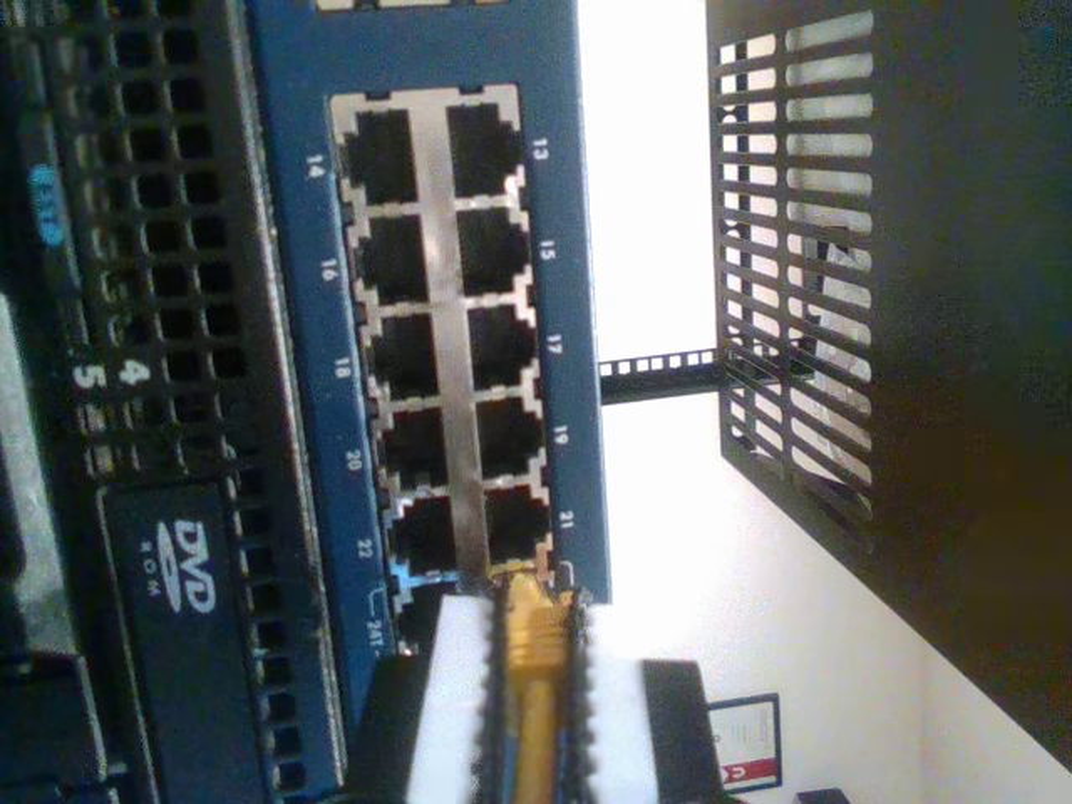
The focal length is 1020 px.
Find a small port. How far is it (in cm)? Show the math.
Position in the image: (511, 434)
Endpoints: (505, 399), (515, 472)
Size in the image = √((515 − 505)² + (472 − 399)²) = 74 px
Actual size ≈ 1.2 cm
Depth = focal length × actual size / size in the image = 1020 × 1.2 / 74 = 16.5 cm
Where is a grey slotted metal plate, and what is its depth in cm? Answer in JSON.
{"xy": [891, 159], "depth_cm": 36.1}
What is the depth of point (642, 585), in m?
2.84
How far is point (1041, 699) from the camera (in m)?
0.31
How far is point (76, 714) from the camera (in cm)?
14.0
